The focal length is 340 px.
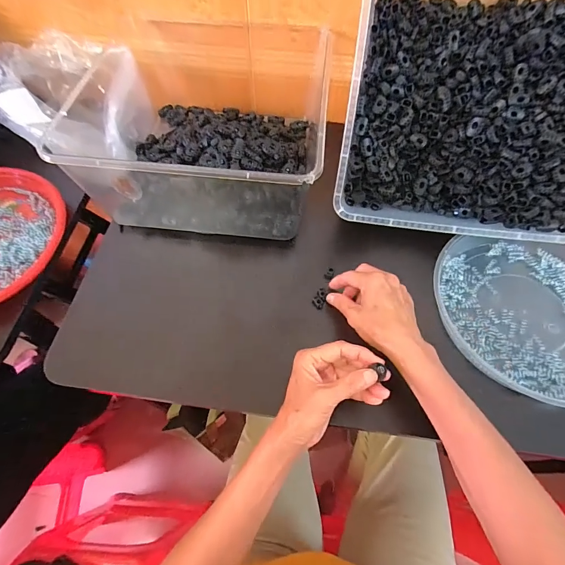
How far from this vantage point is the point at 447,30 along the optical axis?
1.415 ft

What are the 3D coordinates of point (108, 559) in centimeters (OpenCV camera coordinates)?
(-30.0, 47.8, 59.1)

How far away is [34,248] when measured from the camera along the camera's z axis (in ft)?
1.507

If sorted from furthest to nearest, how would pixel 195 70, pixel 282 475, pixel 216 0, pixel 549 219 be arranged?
pixel 195 70
pixel 216 0
pixel 549 219
pixel 282 475

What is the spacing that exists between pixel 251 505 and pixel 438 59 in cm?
55.1

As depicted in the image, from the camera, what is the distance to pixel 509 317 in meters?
0.419

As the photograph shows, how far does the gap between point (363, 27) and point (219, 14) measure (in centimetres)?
27.2

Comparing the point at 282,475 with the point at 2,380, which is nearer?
the point at 282,475

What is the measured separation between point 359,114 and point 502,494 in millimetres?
415

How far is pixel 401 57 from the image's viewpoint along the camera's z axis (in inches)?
17.01

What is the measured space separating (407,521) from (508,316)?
12.50 inches

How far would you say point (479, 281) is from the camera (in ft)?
1.460

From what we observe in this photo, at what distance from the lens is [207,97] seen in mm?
597

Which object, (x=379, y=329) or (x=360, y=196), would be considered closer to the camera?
(x=379, y=329)

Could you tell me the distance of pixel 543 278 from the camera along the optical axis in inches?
17.63

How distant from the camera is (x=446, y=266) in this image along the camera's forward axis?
0.454 m

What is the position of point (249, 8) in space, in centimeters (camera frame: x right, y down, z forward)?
(-4.7, -38.9, 48.6)

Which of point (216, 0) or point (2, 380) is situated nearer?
point (216, 0)

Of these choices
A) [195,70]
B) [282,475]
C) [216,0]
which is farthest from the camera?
[195,70]

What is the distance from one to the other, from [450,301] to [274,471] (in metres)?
0.288

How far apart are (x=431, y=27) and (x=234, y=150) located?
0.292m

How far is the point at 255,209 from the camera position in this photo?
0.440 metres

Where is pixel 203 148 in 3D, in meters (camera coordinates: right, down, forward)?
(-0.110, -0.186, 0.476)
